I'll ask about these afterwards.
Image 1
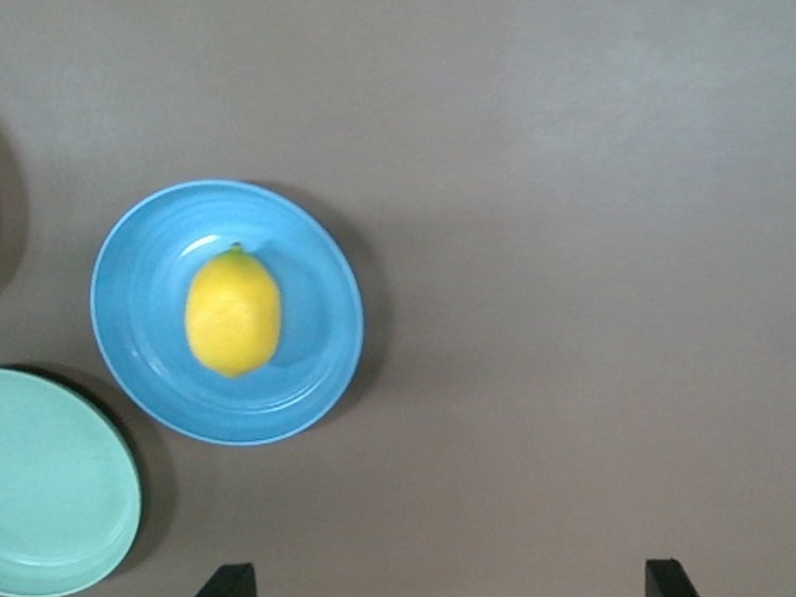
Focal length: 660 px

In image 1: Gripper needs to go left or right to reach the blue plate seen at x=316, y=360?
It's left for the blue plate seen at x=316, y=360.

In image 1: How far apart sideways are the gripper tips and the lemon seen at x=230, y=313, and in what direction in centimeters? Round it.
Probably 16 cm to the left.

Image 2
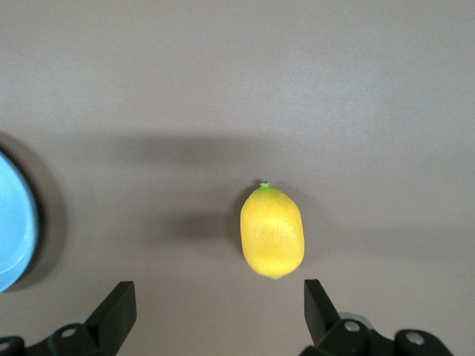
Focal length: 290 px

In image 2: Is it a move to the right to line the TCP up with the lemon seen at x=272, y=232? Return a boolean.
true

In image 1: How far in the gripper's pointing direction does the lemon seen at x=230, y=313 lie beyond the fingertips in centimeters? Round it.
It's 28 cm.

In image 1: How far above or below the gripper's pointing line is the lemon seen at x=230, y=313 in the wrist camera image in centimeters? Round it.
Roughly 4 cm up.

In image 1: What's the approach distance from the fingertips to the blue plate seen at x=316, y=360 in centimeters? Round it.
Estimated 34 cm.

